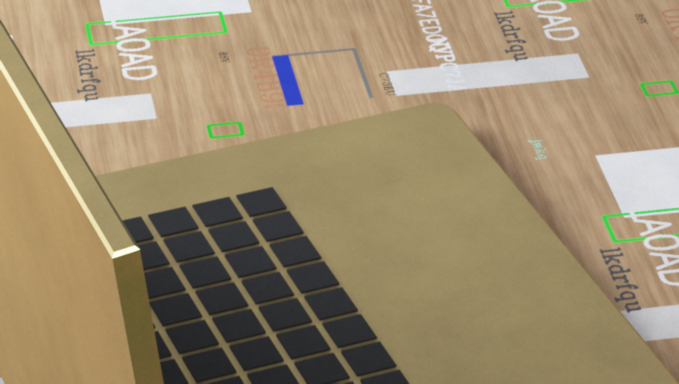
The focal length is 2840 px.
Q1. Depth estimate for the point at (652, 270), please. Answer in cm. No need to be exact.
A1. 114

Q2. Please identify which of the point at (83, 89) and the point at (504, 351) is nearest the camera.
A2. point at (504, 351)

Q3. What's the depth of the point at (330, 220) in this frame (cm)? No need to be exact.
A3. 115

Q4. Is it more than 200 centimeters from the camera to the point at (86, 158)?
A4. No.

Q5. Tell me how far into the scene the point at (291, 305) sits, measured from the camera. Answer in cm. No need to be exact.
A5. 110

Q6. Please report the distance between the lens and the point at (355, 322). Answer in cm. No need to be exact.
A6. 109

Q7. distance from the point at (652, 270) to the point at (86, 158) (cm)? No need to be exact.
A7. 25

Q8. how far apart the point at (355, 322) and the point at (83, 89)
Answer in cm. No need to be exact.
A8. 23

